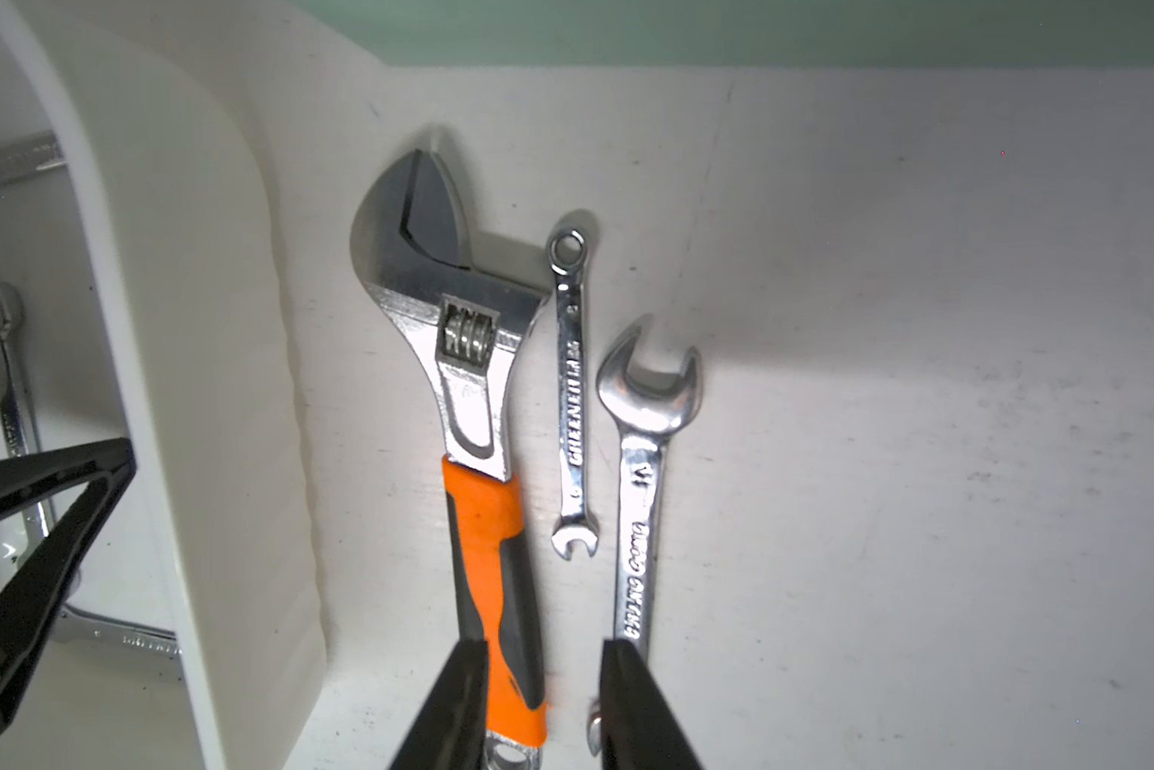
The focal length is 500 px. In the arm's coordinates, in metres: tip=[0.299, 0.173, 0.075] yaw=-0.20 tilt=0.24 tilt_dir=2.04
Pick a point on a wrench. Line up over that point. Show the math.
Wrench: at (566, 249)
Where the gripper would land: (562, 491)
Gap right in the picture ≈ 0.000 m
Gap up in the picture ≈ 0.069 m
Picture right, in the arm's axes = (cos(yaw), sin(yaw)) = (cos(-0.20), sin(-0.20)) = (0.980, -0.199)
Picture up, in the arm's axes = (-sin(yaw), cos(yaw)) = (0.199, 0.980)
Move = gap right * picture right + gap up * picture up = 0.000 * (0.980, -0.199) + 0.069 * (0.199, 0.980) = (0.014, 0.068) m
Goal = tip + move = (0.299, 0.173) + (0.014, 0.068) = (0.313, 0.241) m
Distance to move = sqrt(0.014^2 + 0.068^2) = 0.069 m
Already lined up (within 0.02 m)? 0.069 >= 0.02, so no
